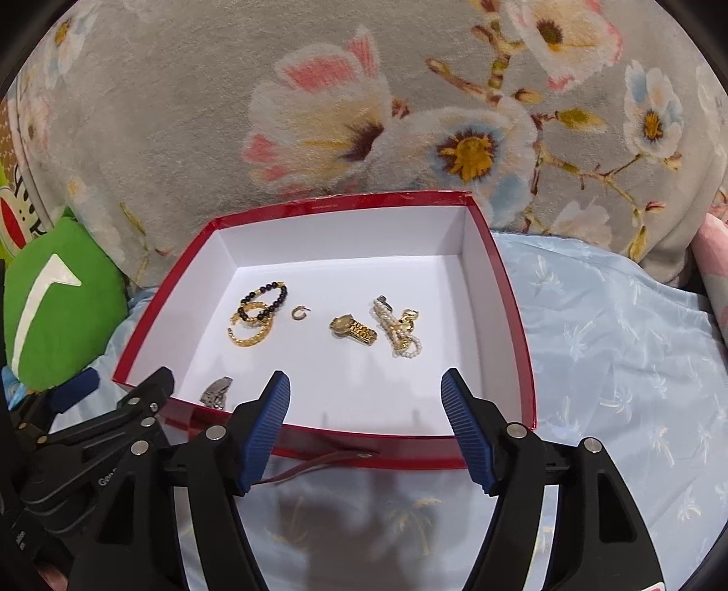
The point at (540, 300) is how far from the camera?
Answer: approx. 27.4 cm
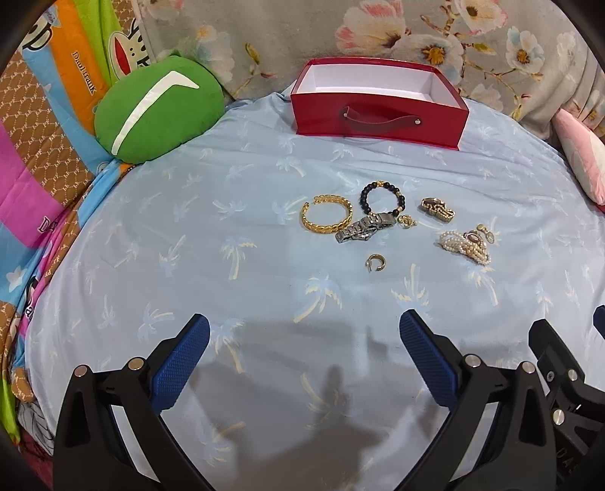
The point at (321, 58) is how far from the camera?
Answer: approx. 44.6 cm
